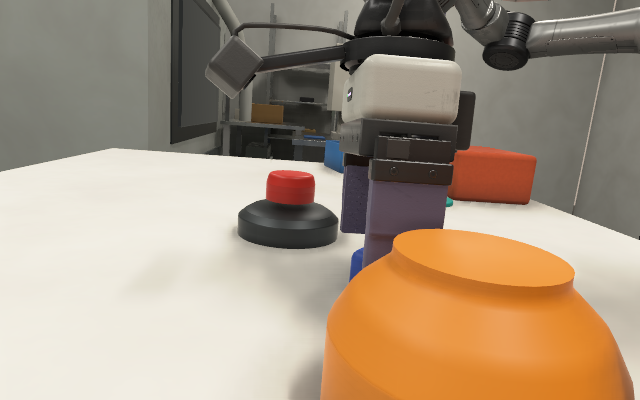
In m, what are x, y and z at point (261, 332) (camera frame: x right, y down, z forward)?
(-0.032, 0.073, 0.236)

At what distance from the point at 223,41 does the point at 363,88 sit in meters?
3.841

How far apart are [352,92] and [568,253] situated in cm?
31.7

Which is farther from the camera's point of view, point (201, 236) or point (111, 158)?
point (111, 158)

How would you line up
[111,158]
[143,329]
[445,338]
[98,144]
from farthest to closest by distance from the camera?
[98,144], [111,158], [143,329], [445,338]

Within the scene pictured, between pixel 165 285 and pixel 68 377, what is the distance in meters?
0.102

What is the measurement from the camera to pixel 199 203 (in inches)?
20.67

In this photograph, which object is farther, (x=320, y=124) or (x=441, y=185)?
(x=320, y=124)

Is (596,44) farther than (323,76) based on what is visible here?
No

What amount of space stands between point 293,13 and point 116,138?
9.764 feet

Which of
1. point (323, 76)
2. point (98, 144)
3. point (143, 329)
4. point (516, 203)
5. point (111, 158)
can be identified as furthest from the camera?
point (323, 76)

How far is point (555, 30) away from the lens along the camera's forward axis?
885mm

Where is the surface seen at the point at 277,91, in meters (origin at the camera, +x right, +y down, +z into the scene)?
(-0.447, -1.141, 4.487)

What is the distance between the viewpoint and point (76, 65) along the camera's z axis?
1853 millimetres

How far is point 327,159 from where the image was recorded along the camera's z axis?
37.90 inches

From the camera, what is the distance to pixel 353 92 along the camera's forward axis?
25.4 cm

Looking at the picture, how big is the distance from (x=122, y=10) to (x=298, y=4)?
2.835 metres

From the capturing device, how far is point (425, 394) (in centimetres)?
12.3

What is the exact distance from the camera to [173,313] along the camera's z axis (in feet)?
0.816

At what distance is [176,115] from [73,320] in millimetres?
2269

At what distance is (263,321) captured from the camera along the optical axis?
24.8 centimetres

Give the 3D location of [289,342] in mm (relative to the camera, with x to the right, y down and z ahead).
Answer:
(-16, 76, 228)

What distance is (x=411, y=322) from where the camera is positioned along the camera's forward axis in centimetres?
13.5
